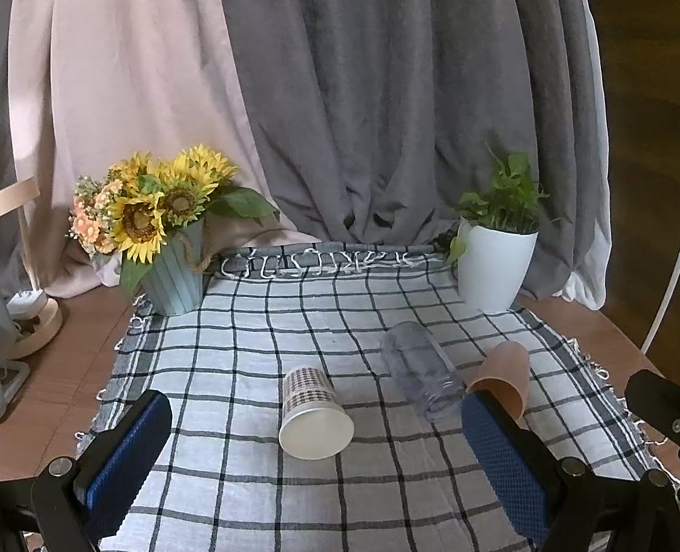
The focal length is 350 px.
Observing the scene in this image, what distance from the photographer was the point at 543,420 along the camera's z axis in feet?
1.188

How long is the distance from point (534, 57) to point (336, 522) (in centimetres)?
74.0

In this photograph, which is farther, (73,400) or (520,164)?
(520,164)

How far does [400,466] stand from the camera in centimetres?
32.3

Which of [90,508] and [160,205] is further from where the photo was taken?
[160,205]

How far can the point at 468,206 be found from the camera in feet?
1.705

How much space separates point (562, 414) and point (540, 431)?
5.1 centimetres

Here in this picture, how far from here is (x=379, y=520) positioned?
26.6cm

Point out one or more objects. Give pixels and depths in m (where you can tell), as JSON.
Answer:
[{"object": "sunflower pot", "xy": [174, 281], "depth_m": 0.527}, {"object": "tan cup", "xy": [503, 372], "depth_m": 0.351}, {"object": "clear plastic cup", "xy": [419, 372]}, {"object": "checked cloth", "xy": [320, 506], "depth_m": 0.280}, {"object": "patterned band", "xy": [311, 413]}, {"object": "white plant pot", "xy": [492, 265], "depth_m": 0.538}]

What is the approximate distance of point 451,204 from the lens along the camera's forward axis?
2.327ft

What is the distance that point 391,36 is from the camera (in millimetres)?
511

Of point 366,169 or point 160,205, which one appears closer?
point 160,205

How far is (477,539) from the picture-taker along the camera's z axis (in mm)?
239

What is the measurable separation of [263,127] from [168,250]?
297mm

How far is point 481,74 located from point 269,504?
70.1 centimetres

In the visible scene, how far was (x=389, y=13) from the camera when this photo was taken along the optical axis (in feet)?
1.603

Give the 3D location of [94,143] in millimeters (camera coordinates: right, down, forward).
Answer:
(-439, -250, 493)

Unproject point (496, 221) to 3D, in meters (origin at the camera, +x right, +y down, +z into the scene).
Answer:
(0.258, -0.091, 0.535)
